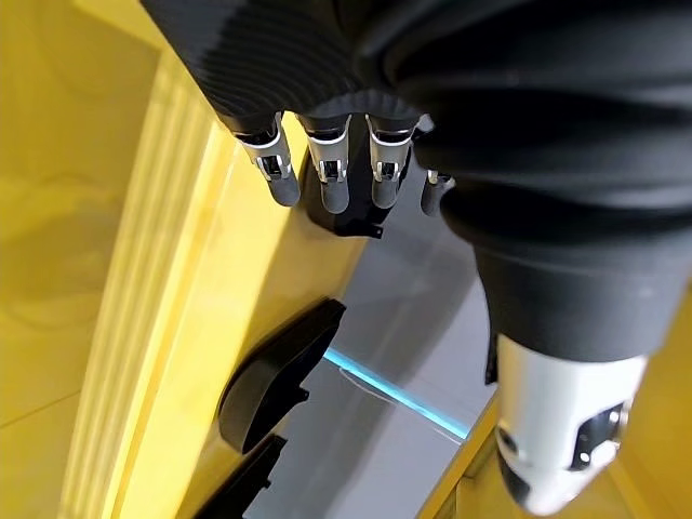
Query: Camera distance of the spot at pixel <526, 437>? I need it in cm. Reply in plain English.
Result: The distance between the lens and the spot at pixel <526, 437> is 7.5 cm.
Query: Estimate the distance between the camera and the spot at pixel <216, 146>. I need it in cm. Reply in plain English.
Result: The spot at pixel <216, 146> sits 18.5 cm from the camera.
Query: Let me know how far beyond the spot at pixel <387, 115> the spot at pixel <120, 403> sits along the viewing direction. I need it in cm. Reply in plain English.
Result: Compared with the spot at pixel <387, 115>, the spot at pixel <120, 403> is farther from the lens by 13.3 cm.
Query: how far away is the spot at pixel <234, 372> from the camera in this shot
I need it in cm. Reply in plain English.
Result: As far as I can tell, the spot at pixel <234, 372> is 36.0 cm from the camera.
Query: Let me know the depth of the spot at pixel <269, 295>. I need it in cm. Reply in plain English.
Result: Seen from the camera, the spot at pixel <269, 295> lies at a depth of 34.6 cm.
